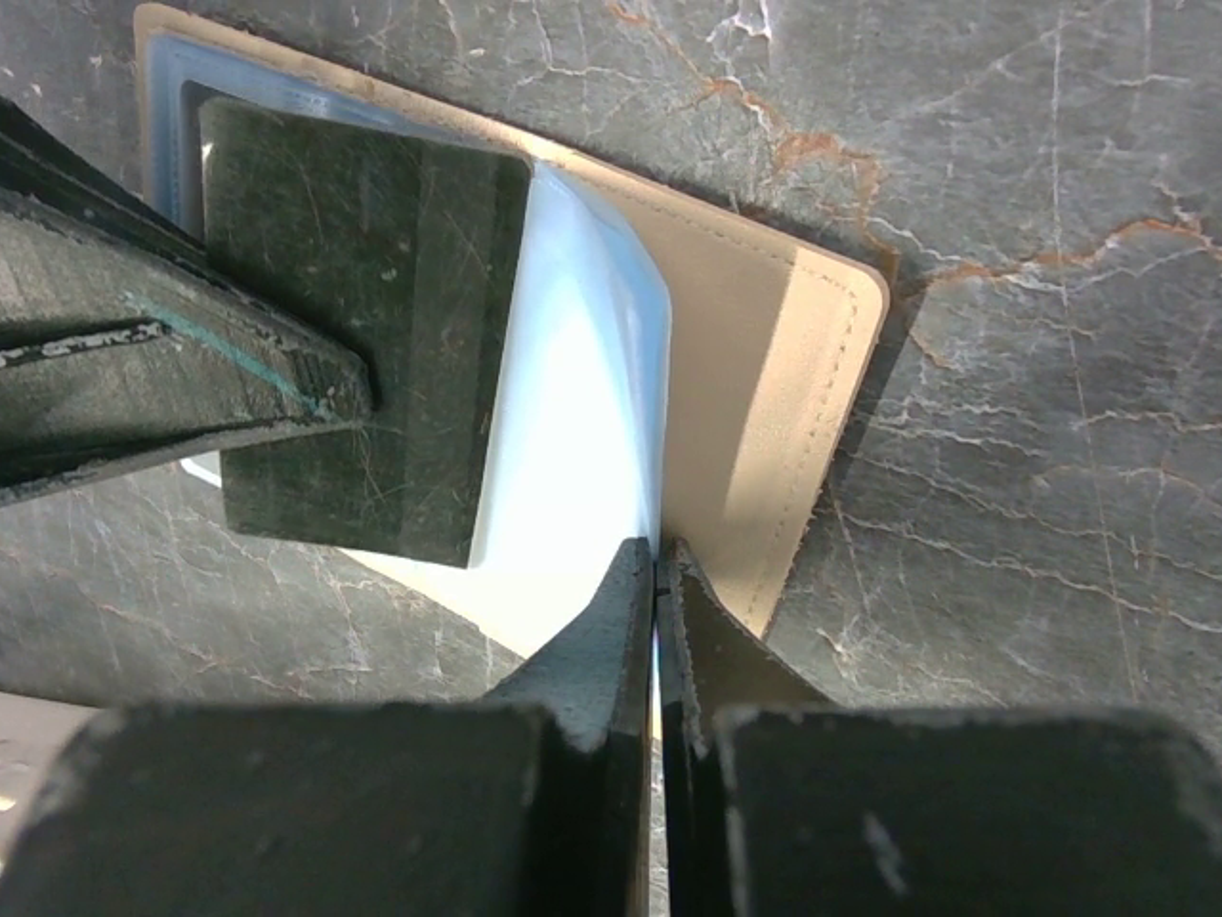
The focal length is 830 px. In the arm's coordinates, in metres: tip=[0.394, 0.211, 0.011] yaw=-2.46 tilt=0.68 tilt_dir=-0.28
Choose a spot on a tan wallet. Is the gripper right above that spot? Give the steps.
Tan wallet: at (779, 306)
Going straight down, the gripper lands at: (673, 539)
Error right in the image ≈ 0.020 m
Error up in the image ≈ 0.045 m
Image right, in the arm's axes = (cos(yaw), sin(yaw)) = (cos(-2.46), sin(-2.46)) = (-0.777, -0.630)
Image up, in the arm's axes = (-sin(yaw), cos(yaw)) = (0.630, -0.777)
Move = error right · image right + error up · image up = 0.020 · (-0.777, -0.630) + 0.045 · (0.630, -0.777) = (0.013, -0.048) m
Target = tip + move = (0.394, 0.211) + (0.013, -0.048) = (0.407, 0.163) m
Distance to move = √(0.013² + (-0.048)²) = 0.050 m
Lined up (within 0.02 m)? 0.050 ≥ 0.02, so no
